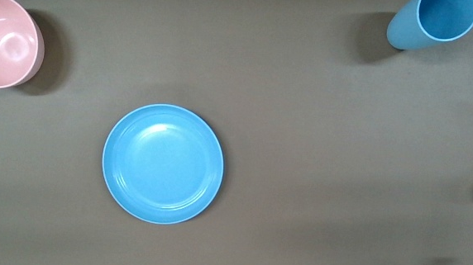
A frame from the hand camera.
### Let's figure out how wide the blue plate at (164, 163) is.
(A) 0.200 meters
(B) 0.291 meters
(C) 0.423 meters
A

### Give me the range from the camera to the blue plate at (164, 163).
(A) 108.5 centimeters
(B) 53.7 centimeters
B

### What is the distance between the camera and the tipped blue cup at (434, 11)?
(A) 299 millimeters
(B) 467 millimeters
B

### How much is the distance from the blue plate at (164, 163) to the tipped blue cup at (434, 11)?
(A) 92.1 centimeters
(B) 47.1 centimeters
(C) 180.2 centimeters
B

